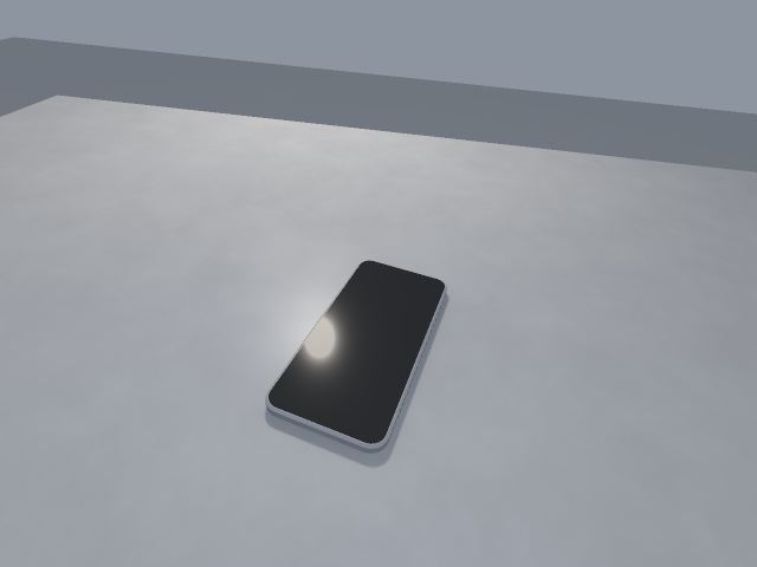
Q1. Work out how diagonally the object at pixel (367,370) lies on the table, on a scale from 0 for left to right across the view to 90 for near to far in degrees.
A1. 69

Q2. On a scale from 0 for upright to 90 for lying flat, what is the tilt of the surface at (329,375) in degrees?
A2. 90

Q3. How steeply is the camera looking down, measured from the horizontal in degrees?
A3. 40

